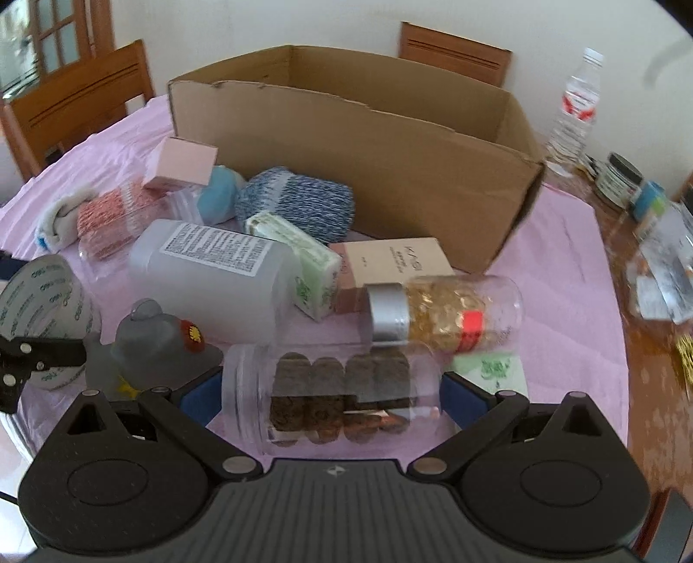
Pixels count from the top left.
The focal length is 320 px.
true distance the spot at (122, 222) to the spot at (225, 85): 12.2 cm
camera depth of the spot at (118, 314): 18.9 cm
camera distance difference the spot at (168, 373) vs the spot at (299, 528): 9.5 cm
camera-to-spot at (435, 39) distance: 79.0 cm
